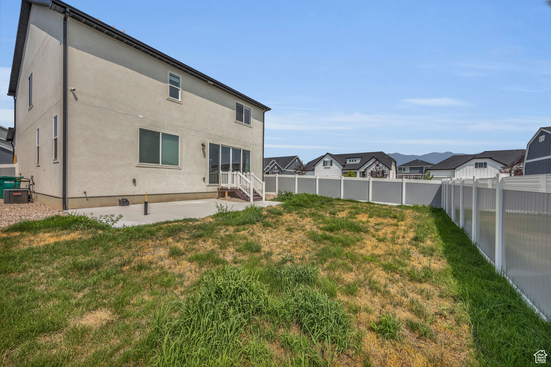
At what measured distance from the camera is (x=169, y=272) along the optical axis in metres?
3.59

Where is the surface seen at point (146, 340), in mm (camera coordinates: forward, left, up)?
(2051, 1108, -1352)

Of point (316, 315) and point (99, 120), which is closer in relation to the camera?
point (316, 315)

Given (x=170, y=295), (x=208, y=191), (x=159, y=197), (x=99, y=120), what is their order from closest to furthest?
(x=170, y=295), (x=99, y=120), (x=159, y=197), (x=208, y=191)

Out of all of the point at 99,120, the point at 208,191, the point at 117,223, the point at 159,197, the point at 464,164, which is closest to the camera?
the point at 117,223

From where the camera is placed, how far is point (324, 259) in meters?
4.32

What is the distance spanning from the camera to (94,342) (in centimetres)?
208

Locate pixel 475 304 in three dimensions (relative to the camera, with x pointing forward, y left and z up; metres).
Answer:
(2.74, -2.29, -1.39)

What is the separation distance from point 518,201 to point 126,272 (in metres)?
5.47

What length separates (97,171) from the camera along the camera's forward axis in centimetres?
886

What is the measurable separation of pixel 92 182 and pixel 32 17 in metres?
9.87

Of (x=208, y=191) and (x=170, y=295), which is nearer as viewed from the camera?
(x=170, y=295)

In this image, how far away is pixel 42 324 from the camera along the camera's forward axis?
2262mm

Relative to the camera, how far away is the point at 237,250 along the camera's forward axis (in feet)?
15.5

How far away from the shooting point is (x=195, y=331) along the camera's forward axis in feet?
6.79

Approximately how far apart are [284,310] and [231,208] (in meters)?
7.41

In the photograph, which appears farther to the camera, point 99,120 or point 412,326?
point 99,120

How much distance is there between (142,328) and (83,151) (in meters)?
8.72

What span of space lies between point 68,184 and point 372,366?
1022 centimetres

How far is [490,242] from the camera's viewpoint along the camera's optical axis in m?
4.09

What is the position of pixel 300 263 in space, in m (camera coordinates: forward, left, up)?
(4.05, -0.43, -1.37)

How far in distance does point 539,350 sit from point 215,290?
2.88m

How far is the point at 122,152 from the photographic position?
31.3ft
